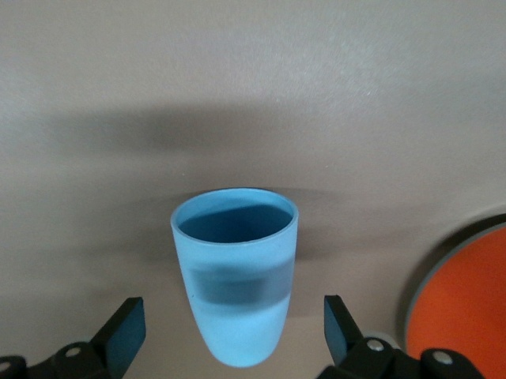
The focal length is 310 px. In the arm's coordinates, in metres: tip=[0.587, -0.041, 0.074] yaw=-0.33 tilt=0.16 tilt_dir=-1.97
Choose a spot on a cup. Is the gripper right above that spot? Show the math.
Cup: pixel (234, 233)
Going straight down, the gripper lands at: (235, 294)
Error right in the picture: about -0.004 m
Error up in the picture: about 0.012 m
Picture right, in the arm's axes = (cos(yaw), sin(yaw)) = (cos(-0.33), sin(-0.33)) = (0.946, -0.324)
Picture up, in the arm's axes = (-sin(yaw), cos(yaw)) = (0.324, 0.946)
Move = error right * picture right + error up * picture up = -0.004 * (0.946, -0.324) + 0.012 * (0.324, 0.946) = (0.000, 0.013) m
New position = tip + move = (0.587, -0.041) + (0.000, 0.013) = (0.587, -0.028) m
Length of the move = sqrt(0.000^2 + 0.013^2) = 0.013 m
Lined up (within 0.02 m)? 0.013 < 0.02, so yes
